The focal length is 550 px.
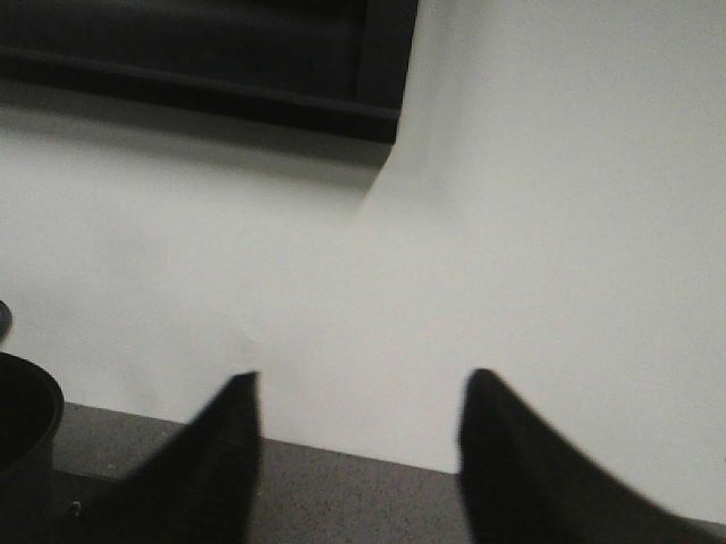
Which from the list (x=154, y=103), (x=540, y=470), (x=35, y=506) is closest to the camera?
(x=540, y=470)

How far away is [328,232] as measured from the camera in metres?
0.526

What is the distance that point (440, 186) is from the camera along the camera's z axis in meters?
0.509

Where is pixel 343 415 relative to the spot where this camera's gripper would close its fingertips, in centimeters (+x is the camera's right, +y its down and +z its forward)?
(-2.6, 12.8, 45.5)

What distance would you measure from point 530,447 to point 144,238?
0.503 metres

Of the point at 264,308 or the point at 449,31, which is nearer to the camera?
the point at 449,31

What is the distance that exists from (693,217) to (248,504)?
53.8 cm

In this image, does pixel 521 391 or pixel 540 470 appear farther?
pixel 521 391

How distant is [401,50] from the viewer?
414mm

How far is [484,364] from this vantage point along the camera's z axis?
55.4 centimetres

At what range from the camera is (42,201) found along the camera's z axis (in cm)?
51.9

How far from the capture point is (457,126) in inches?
19.44

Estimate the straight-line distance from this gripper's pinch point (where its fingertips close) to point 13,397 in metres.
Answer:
0.301

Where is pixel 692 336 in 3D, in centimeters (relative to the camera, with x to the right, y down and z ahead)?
(30.9, 7.2, 53.3)

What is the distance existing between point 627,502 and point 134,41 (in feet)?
1.566

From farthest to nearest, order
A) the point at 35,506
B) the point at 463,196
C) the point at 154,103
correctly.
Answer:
the point at 463,196, the point at 154,103, the point at 35,506

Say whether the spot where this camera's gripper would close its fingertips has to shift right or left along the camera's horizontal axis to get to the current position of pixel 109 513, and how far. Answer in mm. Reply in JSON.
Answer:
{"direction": "left", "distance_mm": 31}

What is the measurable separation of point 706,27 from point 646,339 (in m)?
0.278

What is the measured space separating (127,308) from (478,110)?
0.381 meters

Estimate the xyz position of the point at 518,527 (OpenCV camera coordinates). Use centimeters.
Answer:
(1.7, 3.0, 6.3)

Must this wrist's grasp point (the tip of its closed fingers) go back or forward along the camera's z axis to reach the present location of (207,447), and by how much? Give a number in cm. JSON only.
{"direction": "back", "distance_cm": 3.3}

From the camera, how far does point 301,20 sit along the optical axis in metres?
0.451

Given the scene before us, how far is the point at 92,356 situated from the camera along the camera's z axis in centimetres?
56.0

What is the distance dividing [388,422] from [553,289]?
0.213 metres

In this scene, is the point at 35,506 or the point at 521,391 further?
the point at 521,391

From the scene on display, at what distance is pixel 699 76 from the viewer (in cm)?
47.0

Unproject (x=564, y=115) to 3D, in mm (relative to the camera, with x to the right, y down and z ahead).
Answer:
(171, -126, 486)
